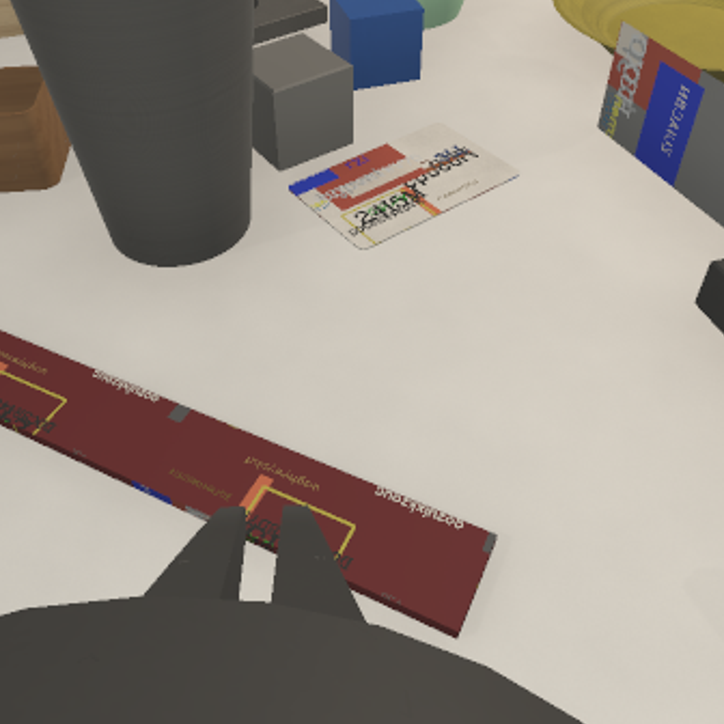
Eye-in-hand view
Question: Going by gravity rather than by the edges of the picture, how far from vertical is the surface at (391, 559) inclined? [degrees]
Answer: 90 degrees

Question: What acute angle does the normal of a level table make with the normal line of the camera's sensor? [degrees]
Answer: 42 degrees

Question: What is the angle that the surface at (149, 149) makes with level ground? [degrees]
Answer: 84 degrees

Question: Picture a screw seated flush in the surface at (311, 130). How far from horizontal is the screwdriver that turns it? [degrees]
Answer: 0 degrees

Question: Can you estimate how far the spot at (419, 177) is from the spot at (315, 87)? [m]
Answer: 0.058 metres

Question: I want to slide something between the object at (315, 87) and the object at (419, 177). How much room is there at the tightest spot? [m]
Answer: 0.009 metres

